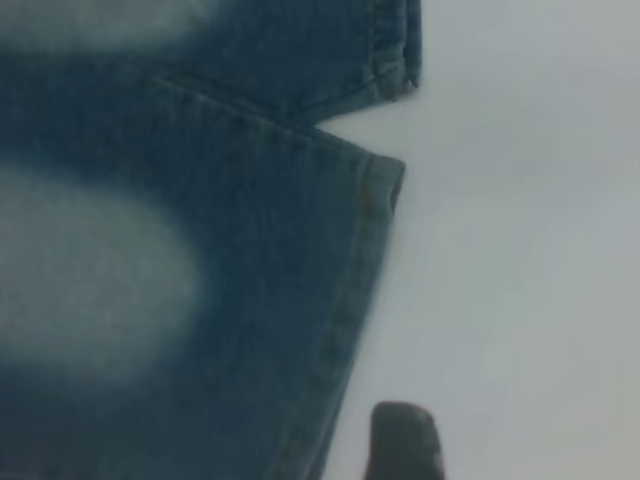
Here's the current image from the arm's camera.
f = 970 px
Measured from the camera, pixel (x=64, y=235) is 489 millimetres away.
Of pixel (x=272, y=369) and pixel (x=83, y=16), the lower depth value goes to pixel (x=272, y=369).
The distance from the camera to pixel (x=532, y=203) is 460 millimetres.
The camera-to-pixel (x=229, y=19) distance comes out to 520 millimetres.
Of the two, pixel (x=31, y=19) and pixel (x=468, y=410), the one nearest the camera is pixel (x=468, y=410).
